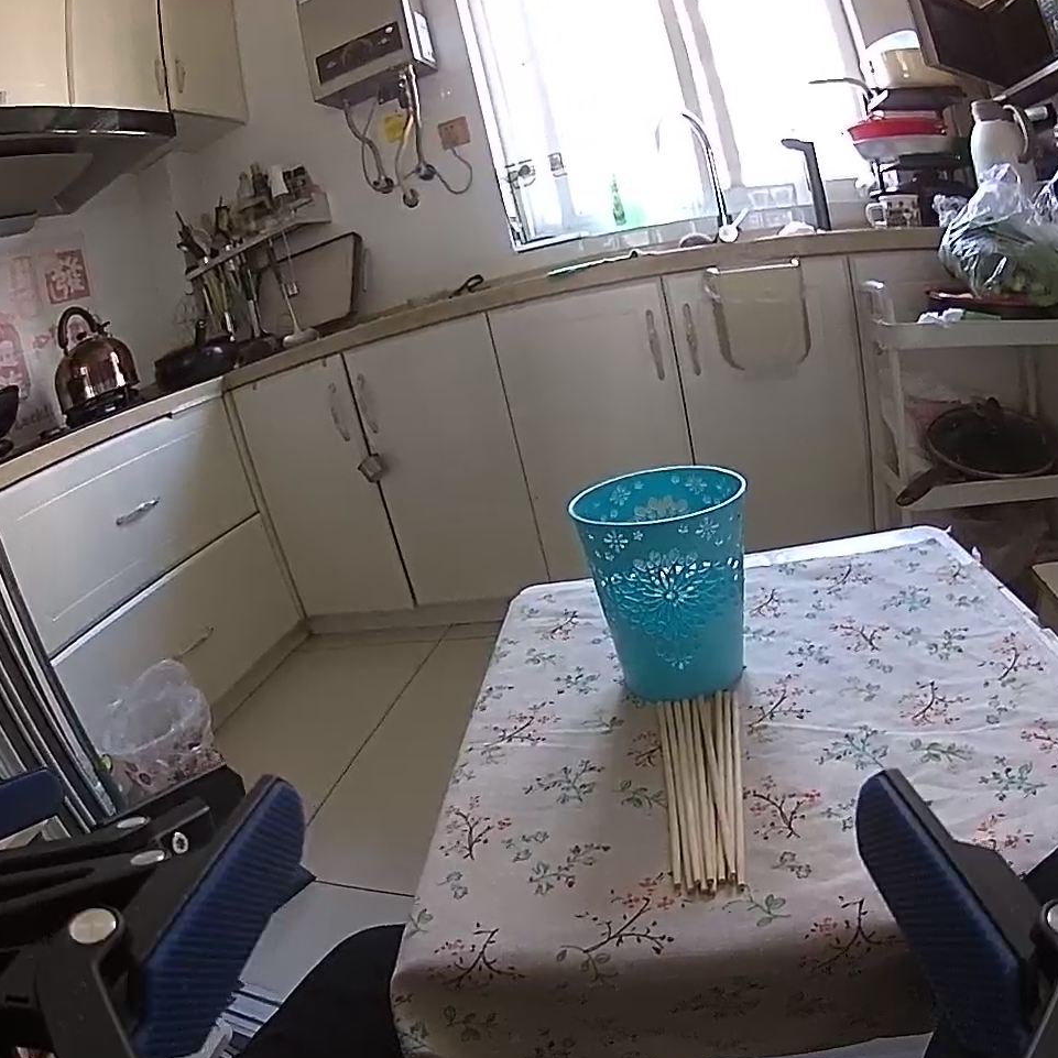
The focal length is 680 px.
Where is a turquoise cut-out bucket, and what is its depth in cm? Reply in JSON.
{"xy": [662, 534], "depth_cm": 46.1}
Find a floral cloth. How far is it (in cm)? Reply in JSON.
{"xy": [557, 975], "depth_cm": 32.5}
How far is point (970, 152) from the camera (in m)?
1.096
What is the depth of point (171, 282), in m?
1.791
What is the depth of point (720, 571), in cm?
48.6
